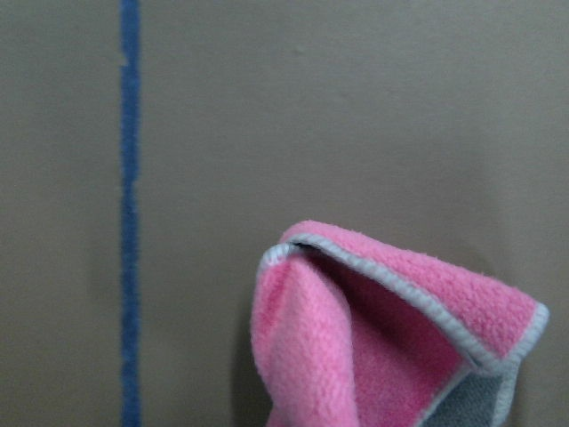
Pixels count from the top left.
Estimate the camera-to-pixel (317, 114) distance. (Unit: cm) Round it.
19 cm
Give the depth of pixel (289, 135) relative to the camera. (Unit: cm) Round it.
19 cm
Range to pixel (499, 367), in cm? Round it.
14 cm
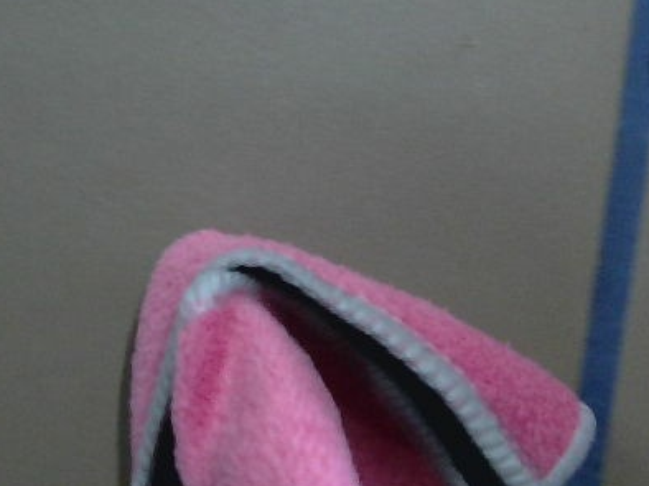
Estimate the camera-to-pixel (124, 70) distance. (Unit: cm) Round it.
18 cm
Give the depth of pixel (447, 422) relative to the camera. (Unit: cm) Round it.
17 cm
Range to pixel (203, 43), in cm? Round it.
18 cm
